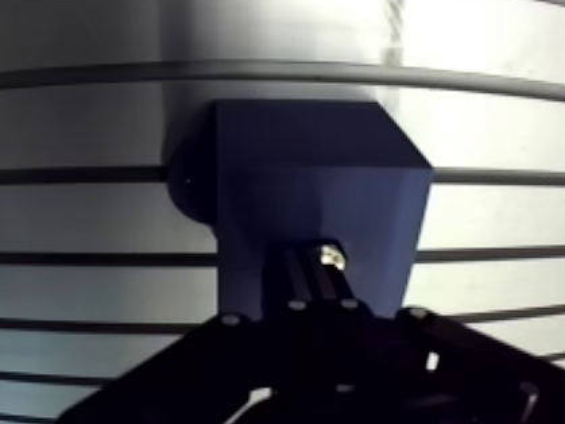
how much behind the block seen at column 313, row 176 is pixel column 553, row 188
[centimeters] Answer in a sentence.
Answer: The depth gap between the block seen at column 313, row 176 and the farther pixel column 553, row 188 is 10.0cm.
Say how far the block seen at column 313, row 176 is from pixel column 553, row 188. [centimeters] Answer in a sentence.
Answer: Going straight from the block seen at column 313, row 176 to pixel column 553, row 188 covers 17.9cm.
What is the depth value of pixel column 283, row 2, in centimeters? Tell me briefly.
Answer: Pixel column 283, row 2 appears at a camera distance of 20.5cm.
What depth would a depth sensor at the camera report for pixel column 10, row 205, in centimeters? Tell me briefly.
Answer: The camera is separated from pixel column 10, row 205 by 23.7cm.
